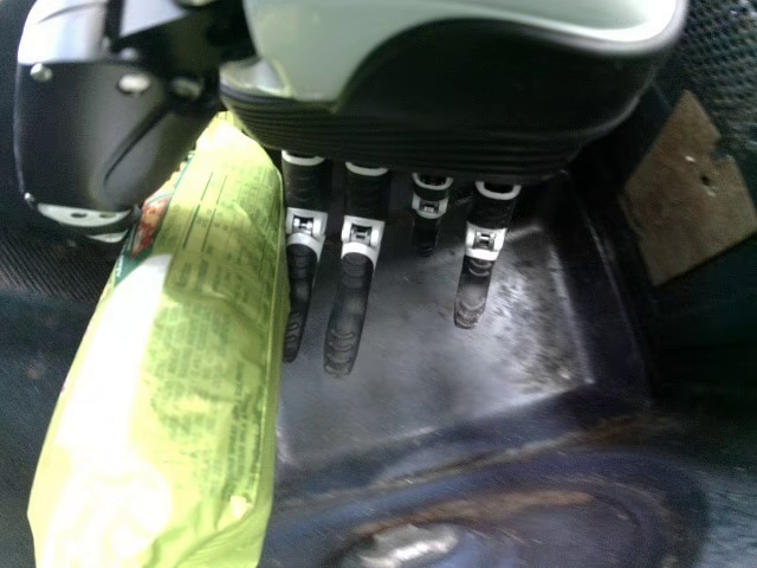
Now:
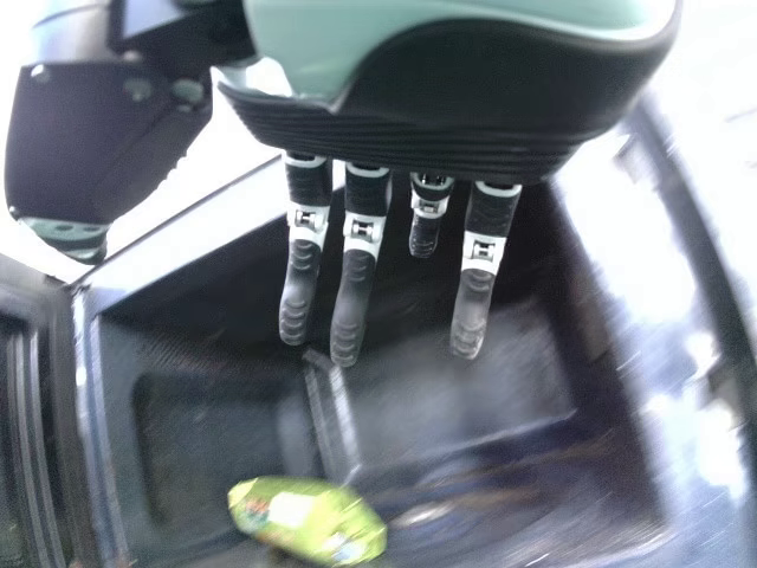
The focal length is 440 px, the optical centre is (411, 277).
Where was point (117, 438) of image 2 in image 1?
out of view
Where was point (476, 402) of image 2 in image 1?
[459, 364]
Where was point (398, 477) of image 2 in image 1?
[346, 472]
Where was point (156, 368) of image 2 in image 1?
out of view
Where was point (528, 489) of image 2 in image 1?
[569, 489]
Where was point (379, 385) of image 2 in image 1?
[319, 339]
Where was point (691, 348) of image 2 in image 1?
out of view
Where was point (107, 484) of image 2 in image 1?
out of view
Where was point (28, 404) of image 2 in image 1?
out of view
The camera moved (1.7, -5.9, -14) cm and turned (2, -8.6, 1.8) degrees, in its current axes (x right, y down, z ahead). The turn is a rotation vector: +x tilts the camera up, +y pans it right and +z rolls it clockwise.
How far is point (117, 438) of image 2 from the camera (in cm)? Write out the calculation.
In image 1: out of view, so can't triangulate
Estimated depth ≈ 24.9 cm
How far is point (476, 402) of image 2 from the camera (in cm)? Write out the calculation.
In image 1: (459, 364)
Lens distortion: small
Corrected for the turn = (459, 364) rotated by (-2, 8.6, -1.8) degrees = (531, 380)
Disparity in x = 531 - 476 = 55 px
Pixels from centre = 531 - 411 = 120 px
Depth = (focal length × move right - pixels from centre × move ahead) / disparity = (440 × 1.7 - 120 × (-14)) / 55 = (748 - (-1680)) / 55 = 2428 / 55 = 44.1 cm
